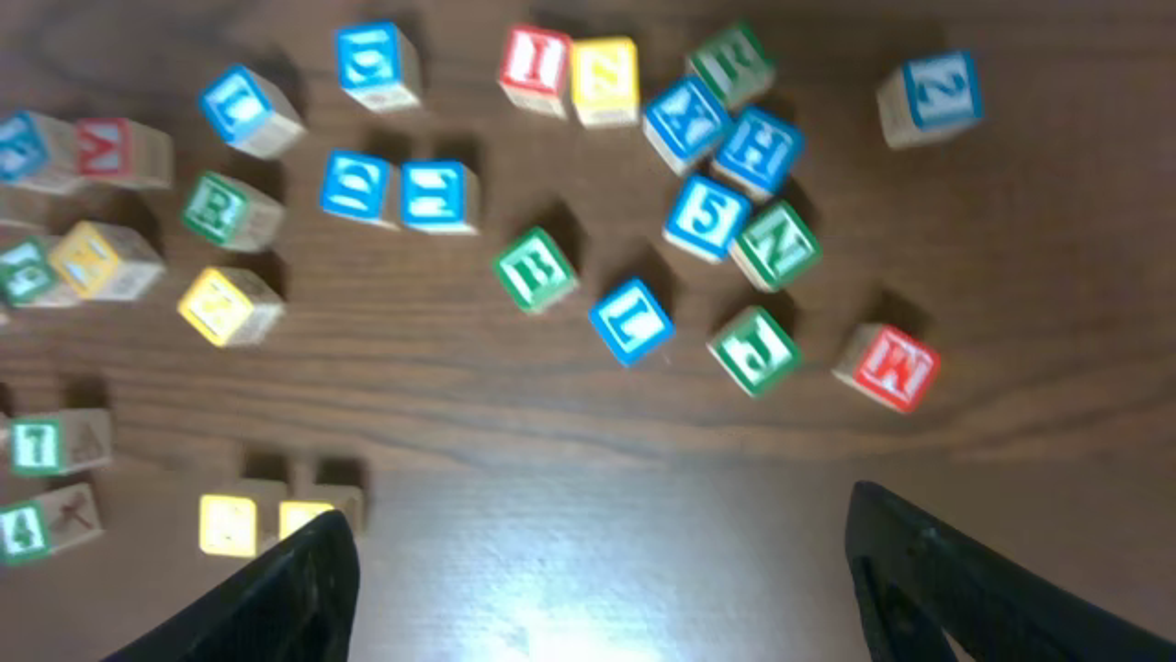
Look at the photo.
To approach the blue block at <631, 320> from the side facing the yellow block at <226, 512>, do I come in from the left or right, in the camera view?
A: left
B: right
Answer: A: left
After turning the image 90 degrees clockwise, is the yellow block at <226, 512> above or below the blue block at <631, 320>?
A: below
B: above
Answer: B: above
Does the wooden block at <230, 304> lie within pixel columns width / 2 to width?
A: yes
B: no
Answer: B: no
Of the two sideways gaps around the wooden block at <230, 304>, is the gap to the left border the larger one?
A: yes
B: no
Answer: B: no
